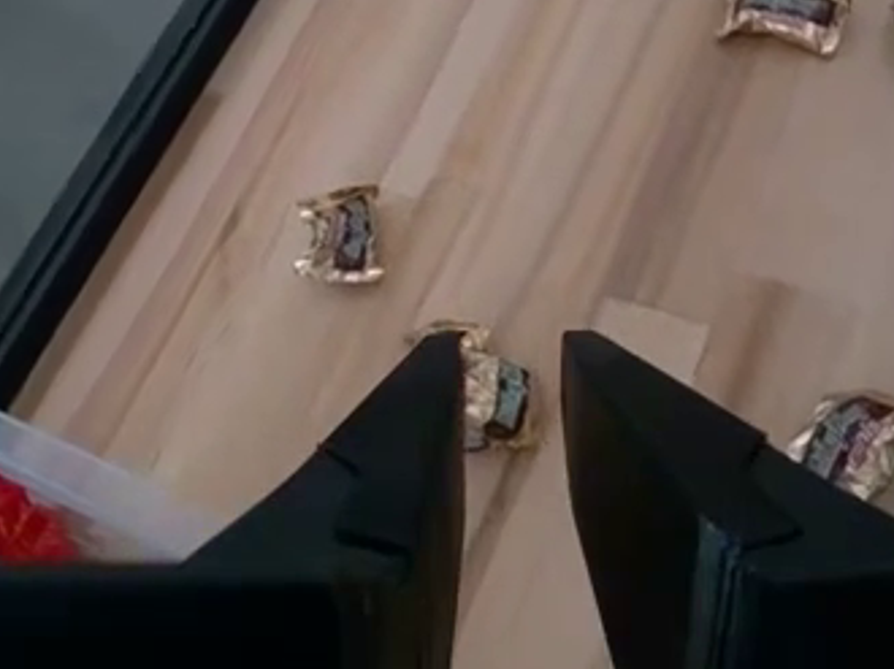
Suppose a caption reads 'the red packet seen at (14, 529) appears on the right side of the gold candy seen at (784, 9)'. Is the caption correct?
No.

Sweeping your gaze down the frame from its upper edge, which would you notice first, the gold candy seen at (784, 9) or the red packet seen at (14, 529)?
The gold candy.

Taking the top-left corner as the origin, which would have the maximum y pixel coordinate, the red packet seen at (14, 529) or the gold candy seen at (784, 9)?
The red packet.

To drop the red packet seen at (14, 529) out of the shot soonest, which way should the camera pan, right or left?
Right.

